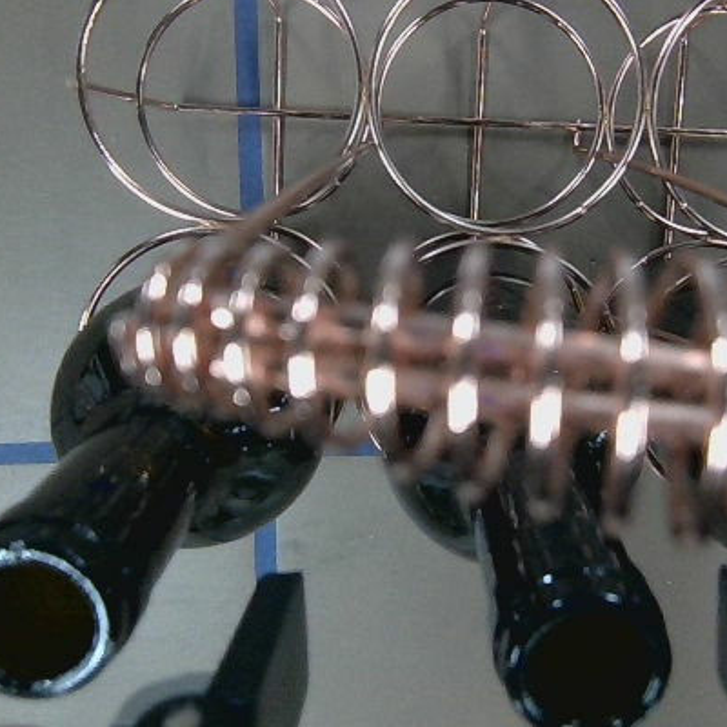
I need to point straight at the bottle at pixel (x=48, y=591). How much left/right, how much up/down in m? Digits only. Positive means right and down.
(-0.072, -0.017)

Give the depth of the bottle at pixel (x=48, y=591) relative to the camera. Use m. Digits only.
0.127

